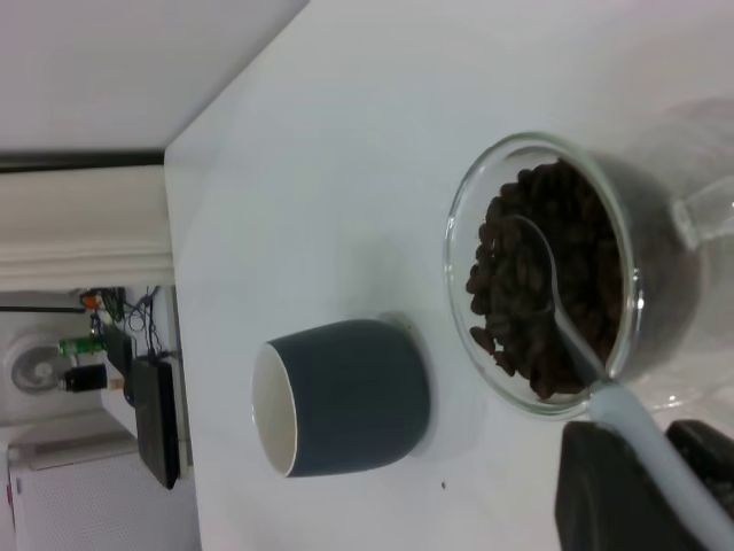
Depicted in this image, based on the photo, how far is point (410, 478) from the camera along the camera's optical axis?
0.454 meters

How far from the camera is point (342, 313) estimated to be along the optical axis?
0.523 m

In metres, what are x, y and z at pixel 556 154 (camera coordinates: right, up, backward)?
(0.058, 0.038, -0.207)

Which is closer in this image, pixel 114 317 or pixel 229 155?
pixel 229 155

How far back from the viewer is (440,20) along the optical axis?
376 mm

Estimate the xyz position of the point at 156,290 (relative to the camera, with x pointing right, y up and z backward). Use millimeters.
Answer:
(-461, -20, -1581)

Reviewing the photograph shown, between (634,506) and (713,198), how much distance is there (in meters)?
0.182

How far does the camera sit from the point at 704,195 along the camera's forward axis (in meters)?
0.248

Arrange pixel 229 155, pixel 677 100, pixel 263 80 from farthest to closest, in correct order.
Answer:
pixel 229 155
pixel 263 80
pixel 677 100

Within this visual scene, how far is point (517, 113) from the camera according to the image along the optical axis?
0.329 meters

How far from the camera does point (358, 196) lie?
48.0cm

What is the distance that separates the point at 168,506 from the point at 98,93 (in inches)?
103.27

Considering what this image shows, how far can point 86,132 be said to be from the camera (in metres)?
0.871

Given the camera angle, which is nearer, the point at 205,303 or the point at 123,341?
the point at 205,303

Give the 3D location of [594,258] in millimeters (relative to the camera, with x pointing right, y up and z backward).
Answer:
(69, 7, -207)

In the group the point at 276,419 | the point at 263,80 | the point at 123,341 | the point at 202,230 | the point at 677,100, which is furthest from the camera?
the point at 123,341

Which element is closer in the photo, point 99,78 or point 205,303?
point 99,78

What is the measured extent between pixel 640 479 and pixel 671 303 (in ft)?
0.345

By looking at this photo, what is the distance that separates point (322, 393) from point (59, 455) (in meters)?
2.926

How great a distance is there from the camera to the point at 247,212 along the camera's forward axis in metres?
0.695

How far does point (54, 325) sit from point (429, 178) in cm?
306.2

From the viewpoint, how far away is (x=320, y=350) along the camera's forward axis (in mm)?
402

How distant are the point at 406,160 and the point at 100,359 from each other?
8.415 ft
